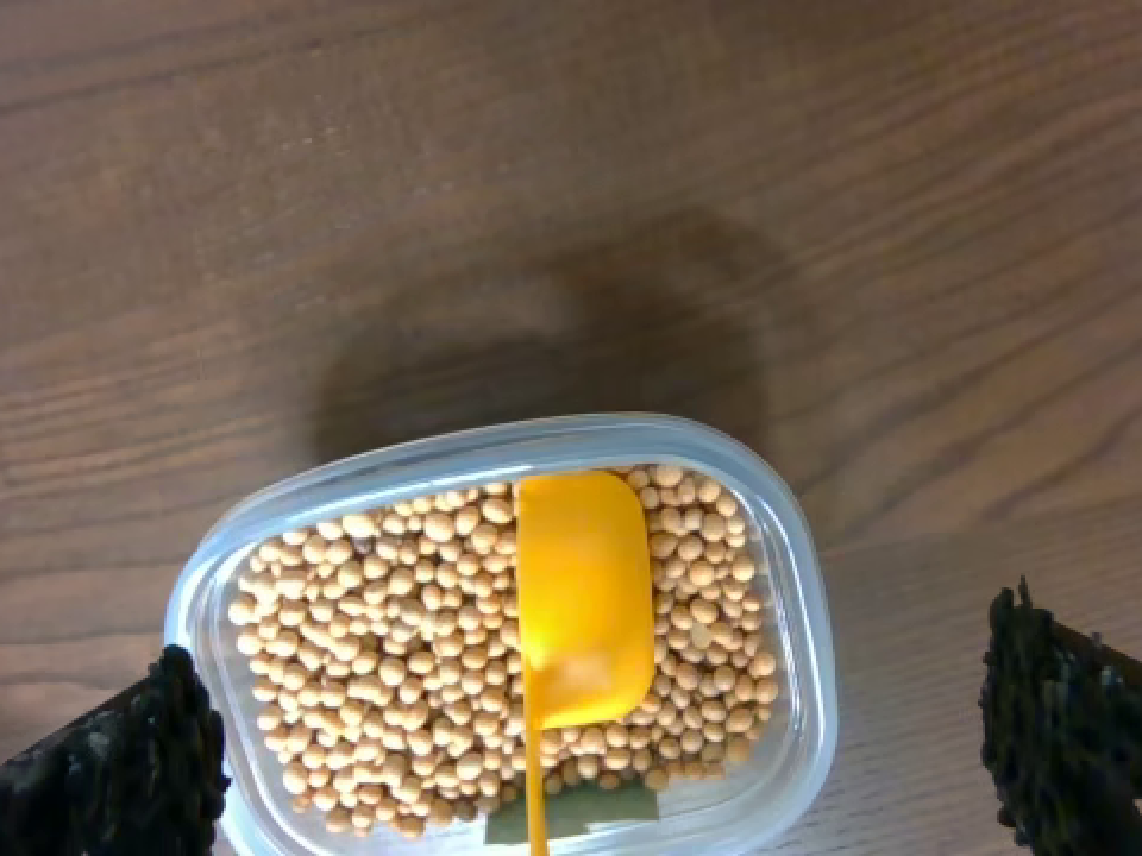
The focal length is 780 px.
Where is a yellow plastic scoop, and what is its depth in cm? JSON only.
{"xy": [581, 569], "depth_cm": 18.4}
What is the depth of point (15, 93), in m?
0.236
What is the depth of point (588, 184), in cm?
23.8
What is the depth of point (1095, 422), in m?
0.250
